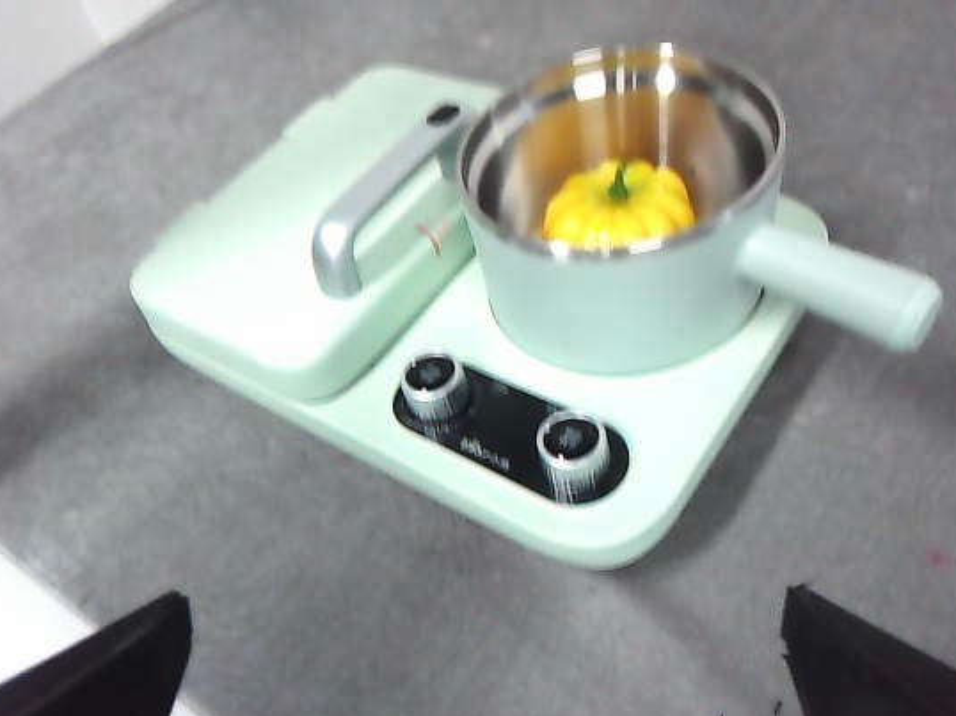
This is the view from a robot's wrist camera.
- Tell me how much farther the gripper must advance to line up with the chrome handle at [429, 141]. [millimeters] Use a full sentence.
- Along where the gripper points, the separation between its tips and the chrome handle at [429, 141] is 368mm.
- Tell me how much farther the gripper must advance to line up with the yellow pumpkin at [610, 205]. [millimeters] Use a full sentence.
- Along where the gripper points, the separation between its tips and the yellow pumpkin at [610, 205] is 325mm.
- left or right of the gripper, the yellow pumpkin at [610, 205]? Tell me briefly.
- The yellow pumpkin at [610, 205] lies to the gripper's right.
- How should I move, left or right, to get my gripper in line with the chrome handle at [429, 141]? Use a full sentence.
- Horizontally, the chrome handle at [429, 141] is offset from the gripper to the left.
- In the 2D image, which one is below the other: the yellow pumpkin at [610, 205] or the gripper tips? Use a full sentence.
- The gripper tips appear below the yellow pumpkin at [610, 205] in the 2D image.
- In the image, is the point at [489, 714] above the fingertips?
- No.
